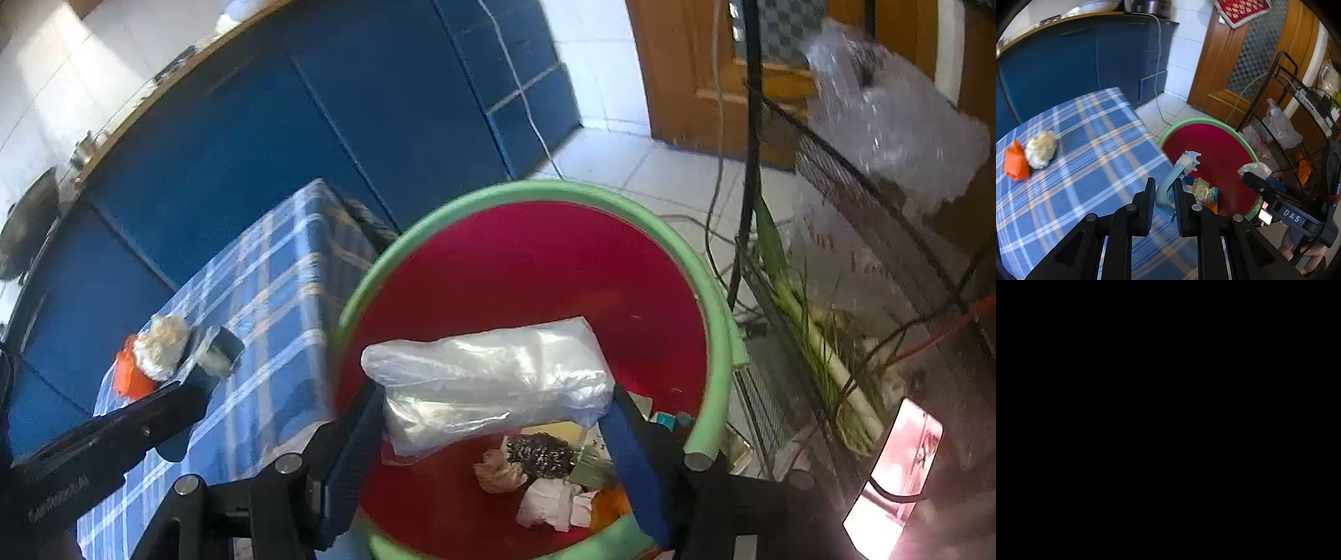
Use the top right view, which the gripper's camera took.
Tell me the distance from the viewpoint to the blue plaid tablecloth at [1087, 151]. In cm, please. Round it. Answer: 19 cm
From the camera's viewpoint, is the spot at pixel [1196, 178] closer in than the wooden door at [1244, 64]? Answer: yep
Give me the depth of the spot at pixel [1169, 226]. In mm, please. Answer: 141 mm
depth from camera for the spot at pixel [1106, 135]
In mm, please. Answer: 211 mm
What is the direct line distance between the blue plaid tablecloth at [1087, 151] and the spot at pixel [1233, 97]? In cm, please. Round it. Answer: 114 cm
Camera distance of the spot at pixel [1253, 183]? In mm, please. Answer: 139 mm
